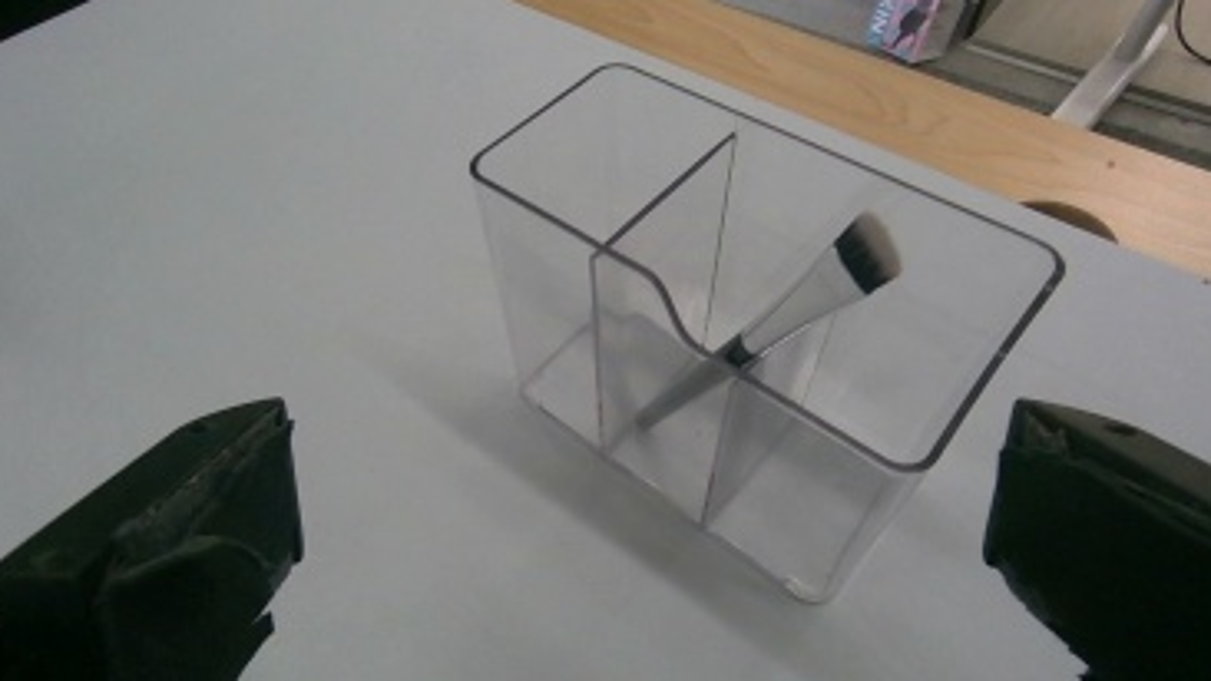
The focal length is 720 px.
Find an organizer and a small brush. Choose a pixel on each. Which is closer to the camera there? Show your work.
Organizer: pixel (663, 206), depth ≈ 18.2 cm
Small brush: pixel (858, 266), depth ≈ 10.9 cm
Depths: 10.9 < 18.2
Closer to the camera: small brush
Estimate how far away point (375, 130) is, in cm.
36.1
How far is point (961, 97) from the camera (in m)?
0.383
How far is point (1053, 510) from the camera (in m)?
0.078
